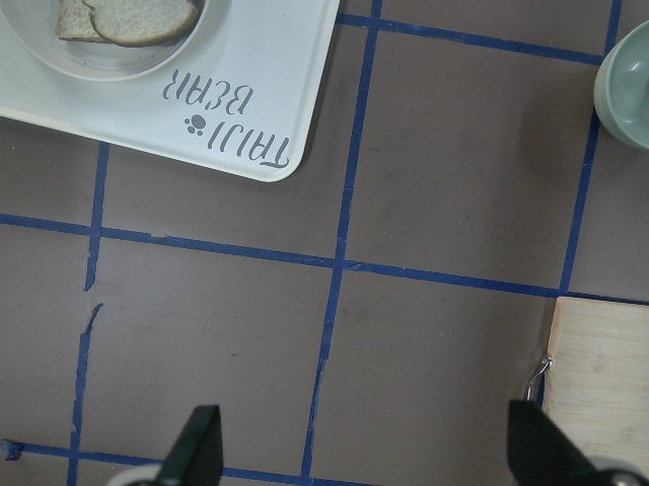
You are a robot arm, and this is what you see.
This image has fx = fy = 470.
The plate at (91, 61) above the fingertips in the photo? yes
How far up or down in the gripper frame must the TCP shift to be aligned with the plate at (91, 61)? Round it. 8 inches up
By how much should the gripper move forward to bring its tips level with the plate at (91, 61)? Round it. 12 inches
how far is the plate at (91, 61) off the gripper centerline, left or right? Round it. 9 inches to the left
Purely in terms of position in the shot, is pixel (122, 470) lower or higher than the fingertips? lower
